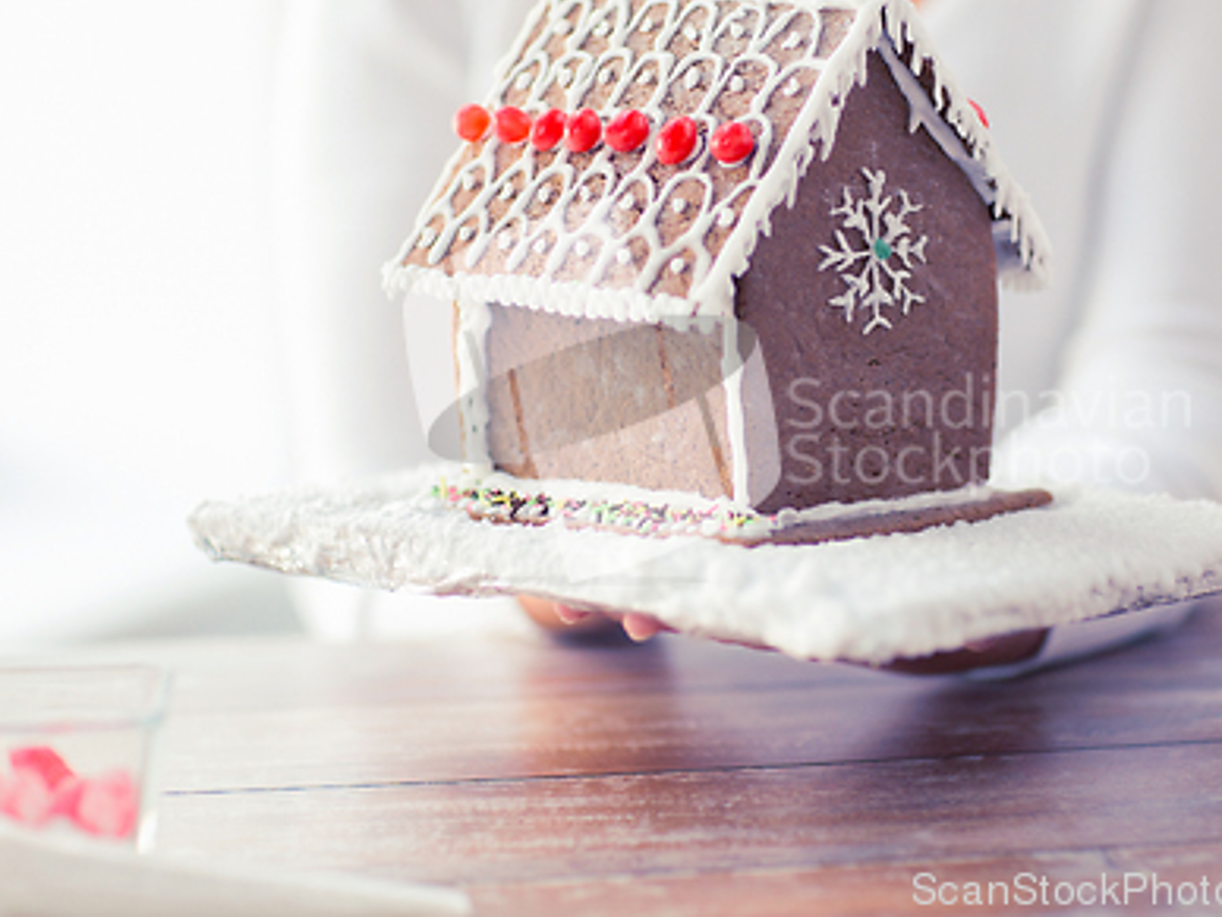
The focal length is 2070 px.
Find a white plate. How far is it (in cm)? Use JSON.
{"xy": [785, 584], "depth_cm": 56.6}
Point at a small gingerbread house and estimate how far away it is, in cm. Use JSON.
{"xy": [725, 244], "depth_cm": 61.8}
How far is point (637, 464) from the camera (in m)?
0.672
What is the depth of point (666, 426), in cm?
66.3
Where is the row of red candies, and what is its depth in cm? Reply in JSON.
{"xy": [612, 133], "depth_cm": 66.1}
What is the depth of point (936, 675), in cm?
75.4
